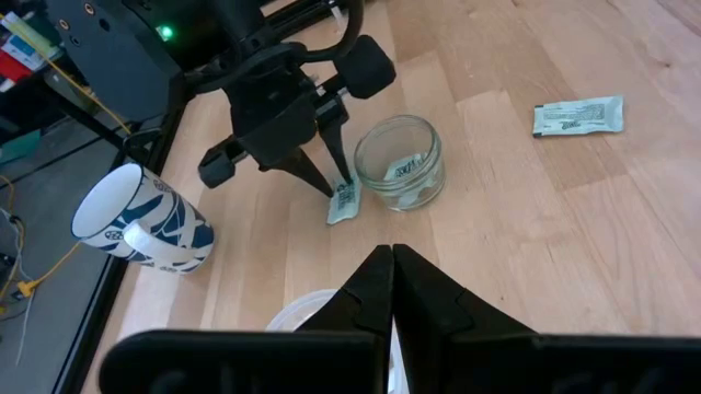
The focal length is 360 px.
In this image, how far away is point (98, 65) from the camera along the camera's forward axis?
20.0 centimetres

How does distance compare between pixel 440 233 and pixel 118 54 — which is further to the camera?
pixel 440 233

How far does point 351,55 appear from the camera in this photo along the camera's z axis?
0.273 metres

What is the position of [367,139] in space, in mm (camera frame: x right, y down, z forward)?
(11, -52, 301)

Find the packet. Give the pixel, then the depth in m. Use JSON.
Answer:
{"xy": [345, 204], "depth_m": 0.341}

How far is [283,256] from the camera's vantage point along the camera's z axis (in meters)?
0.340

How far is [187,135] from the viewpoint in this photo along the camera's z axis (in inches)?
22.36

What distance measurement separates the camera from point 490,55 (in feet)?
1.215

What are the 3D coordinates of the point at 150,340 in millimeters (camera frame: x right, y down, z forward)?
(-20, 14, 35)

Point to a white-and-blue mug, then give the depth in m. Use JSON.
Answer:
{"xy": [141, 224], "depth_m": 0.311}

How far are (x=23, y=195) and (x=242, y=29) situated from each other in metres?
4.380

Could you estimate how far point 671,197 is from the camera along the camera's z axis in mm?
226

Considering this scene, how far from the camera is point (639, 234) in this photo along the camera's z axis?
0.223 m

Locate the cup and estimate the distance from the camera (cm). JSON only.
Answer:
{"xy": [401, 162], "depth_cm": 31.6}

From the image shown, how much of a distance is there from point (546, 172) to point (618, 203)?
0.052 m

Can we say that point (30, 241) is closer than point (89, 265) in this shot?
No

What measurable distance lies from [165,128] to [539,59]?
548mm

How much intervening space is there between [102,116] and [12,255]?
128.8 centimetres

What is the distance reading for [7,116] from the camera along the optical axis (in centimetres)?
374.1

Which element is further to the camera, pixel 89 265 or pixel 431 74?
pixel 89 265
